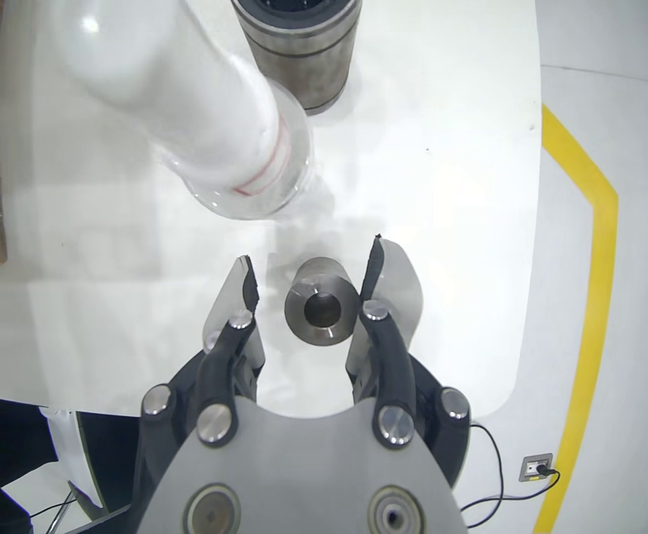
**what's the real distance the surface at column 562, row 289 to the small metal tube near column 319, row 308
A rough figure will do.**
95 centimetres

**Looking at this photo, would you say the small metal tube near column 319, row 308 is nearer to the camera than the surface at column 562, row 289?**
yes

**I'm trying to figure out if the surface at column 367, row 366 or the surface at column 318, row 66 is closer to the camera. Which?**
the surface at column 367, row 366

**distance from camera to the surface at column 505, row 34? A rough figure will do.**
14 centimetres

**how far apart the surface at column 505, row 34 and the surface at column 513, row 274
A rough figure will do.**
15 centimetres

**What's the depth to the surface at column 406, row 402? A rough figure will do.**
6 centimetres

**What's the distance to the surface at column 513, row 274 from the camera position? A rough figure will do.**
16 centimetres

